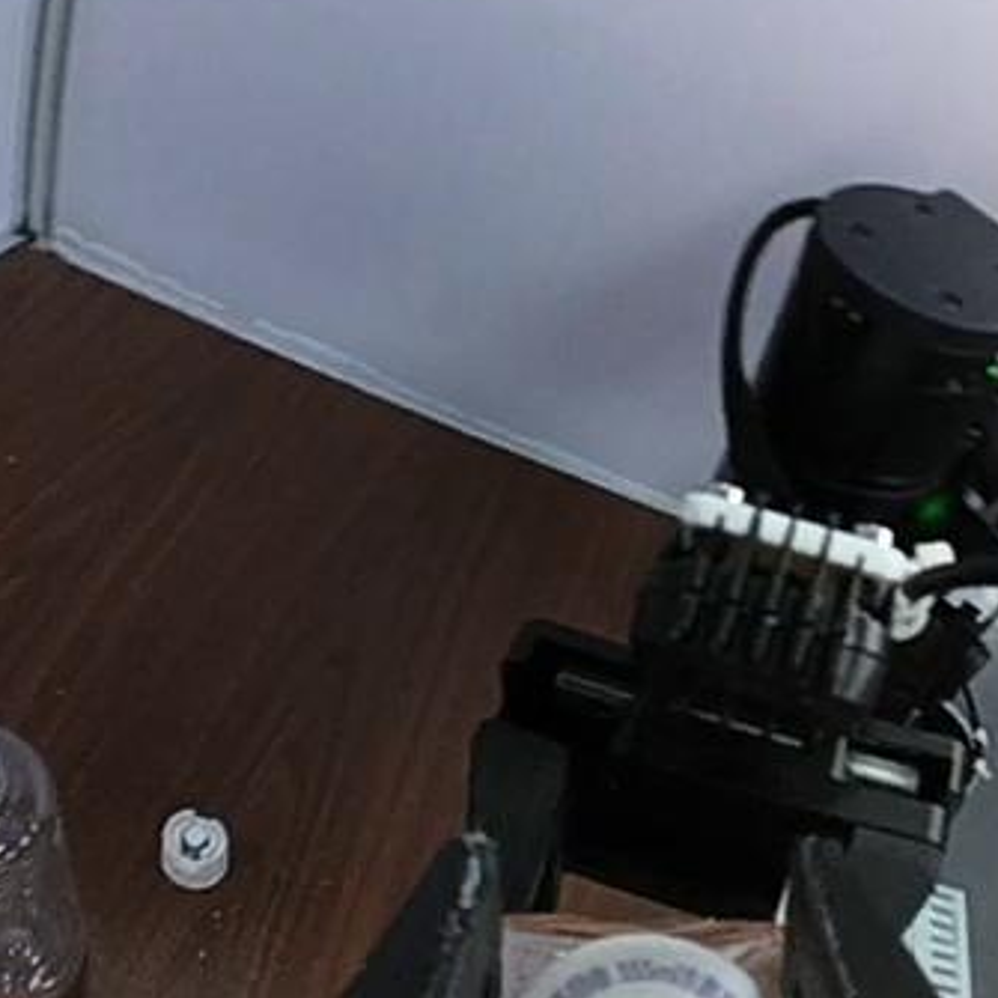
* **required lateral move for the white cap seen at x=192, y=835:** Left
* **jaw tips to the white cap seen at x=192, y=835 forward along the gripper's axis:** 21.1 centimeters
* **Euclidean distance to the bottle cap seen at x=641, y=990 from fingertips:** 1.3 centimeters
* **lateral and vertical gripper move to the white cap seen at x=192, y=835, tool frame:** Left 20.7 centimeters; down 27.7 centimeters
